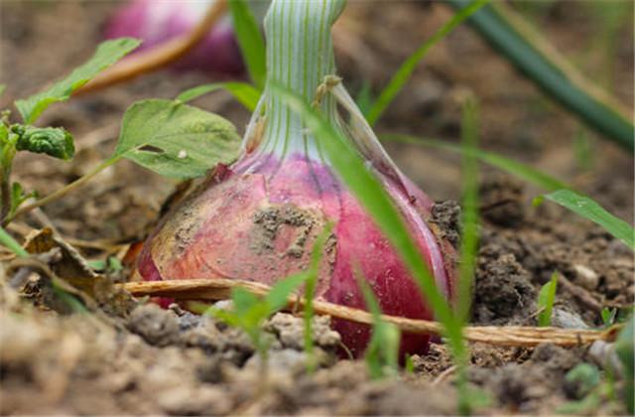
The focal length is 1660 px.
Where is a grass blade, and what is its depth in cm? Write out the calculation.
Pixel: (374, 206)
Edges: (277, 84), (461, 347)
Apparent span = √((461 - 277)² + (347 - 84)²) = 321 px
Actual span ≈ 7.2 cm
Distance from the camera = focal length × actual span / apparent span = 1660 × 7.2 / 321 = 37.2 cm
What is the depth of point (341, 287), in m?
0.43
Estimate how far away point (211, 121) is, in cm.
47.6
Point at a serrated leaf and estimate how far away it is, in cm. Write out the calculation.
Pixel: (176, 138)
Edges: (121, 131), (239, 147)
Apparent span = √((239 - 121)² + (147 - 131)²) = 119 px
Actual span ≈ 3.4 cm
Distance from the camera = focal length × actual span / apparent span = 1660 × 3.4 / 119 = 47.4 cm
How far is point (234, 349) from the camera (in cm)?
40.0
